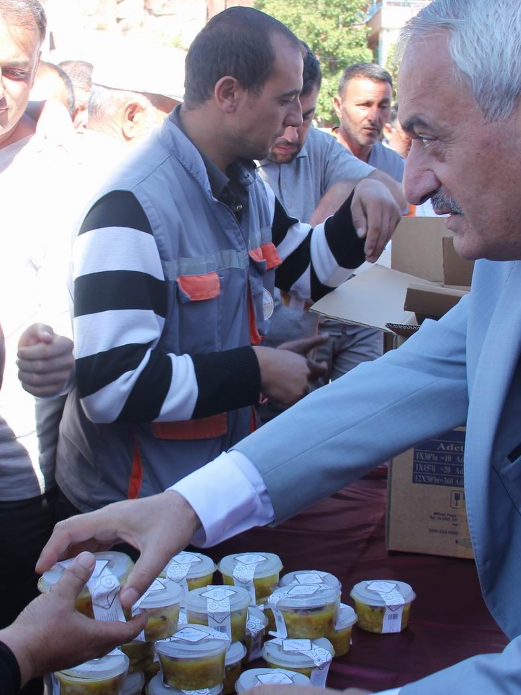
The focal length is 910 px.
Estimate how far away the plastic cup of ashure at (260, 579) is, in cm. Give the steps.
Endpoints: (217, 568), (282, 568)
Physical size ≈ 12.9 cm
Apparent size = 282 − 217 = 65 px
Distance = focal length × physical size ÷ apparent size = 910 × 12.9 ÷ 65 = 180.6 cm
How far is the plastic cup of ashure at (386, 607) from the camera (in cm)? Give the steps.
Endpoints: (350, 596), (415, 596)
Physical size ≈ 12.6 cm
Apparent size = 415 − 350 = 65 px
Distance = focal length × physical size ÷ apparent size = 910 × 12.6 ÷ 65 = 176.4 cm
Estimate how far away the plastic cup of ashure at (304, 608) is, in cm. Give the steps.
Endpoints: (269, 604), (339, 604)
Physical size ≈ 12.7 cm
Apparent size = 339 − 269 = 70 px
Distance = focal length × physical size ÷ apparent size = 910 × 12.7 ÷ 70 = 165.1 cm
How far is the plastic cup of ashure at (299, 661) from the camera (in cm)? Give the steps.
Endpoints: (262, 656), (333, 656)
Physical size ≈ 12.0 cm
Apparent size = 333 − 262 = 71 px
Distance = focal length × physical size ÷ apparent size = 910 × 12.0 ÷ 71 = 153.8 cm
